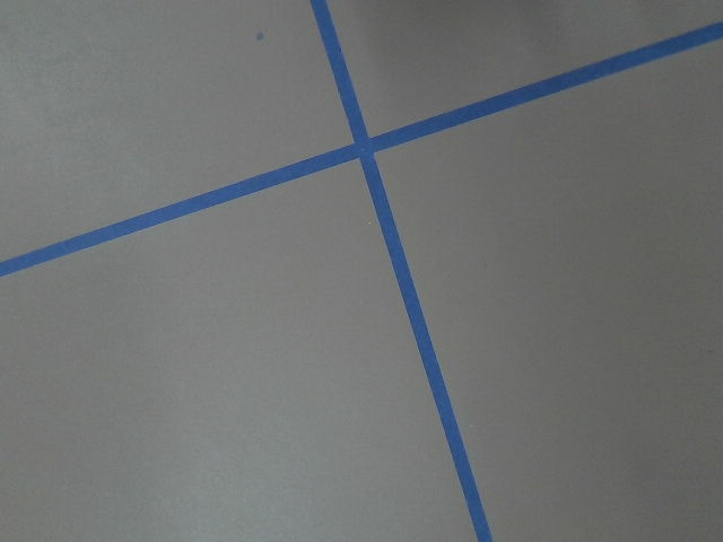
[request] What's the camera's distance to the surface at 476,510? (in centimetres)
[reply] 37.4 centimetres
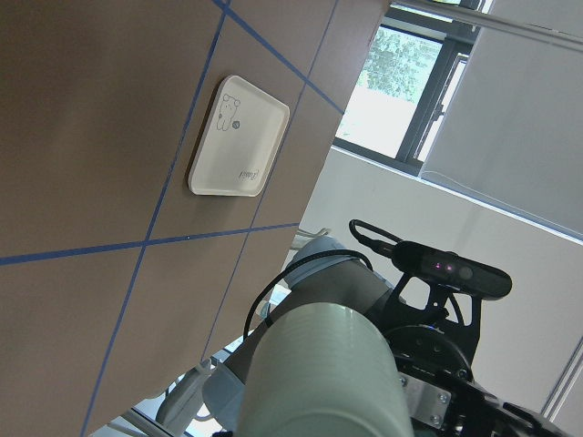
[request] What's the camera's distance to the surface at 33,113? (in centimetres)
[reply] 44.5 centimetres
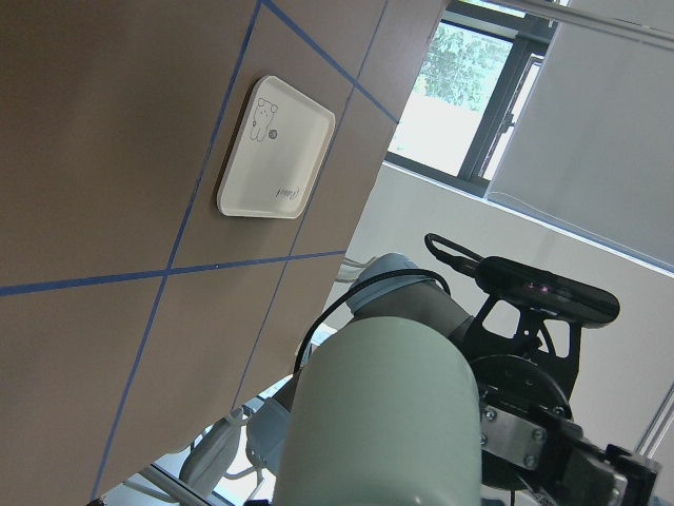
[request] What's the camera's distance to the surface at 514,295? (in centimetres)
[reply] 32.6 centimetres
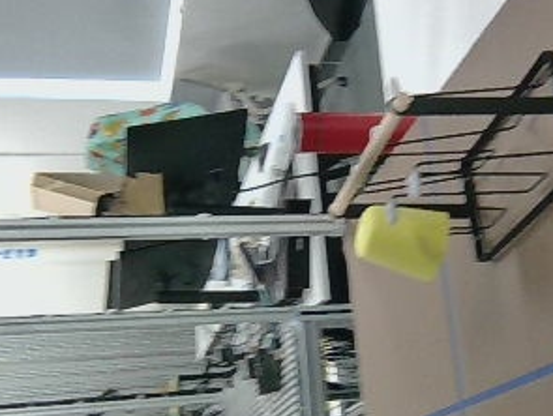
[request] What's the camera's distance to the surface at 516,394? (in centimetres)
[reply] 71.5 centimetres
